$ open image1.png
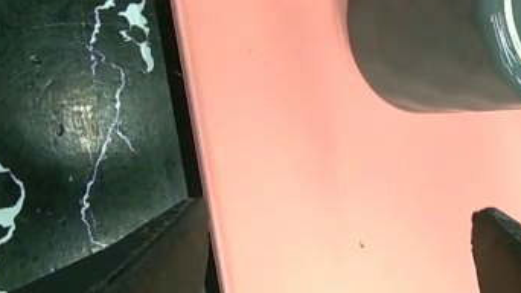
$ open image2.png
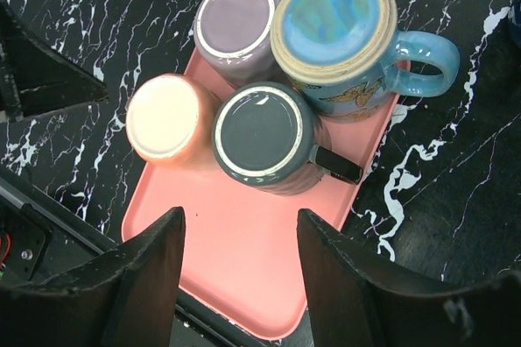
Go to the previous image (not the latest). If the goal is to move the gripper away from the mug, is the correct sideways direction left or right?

left

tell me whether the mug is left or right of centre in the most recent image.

right

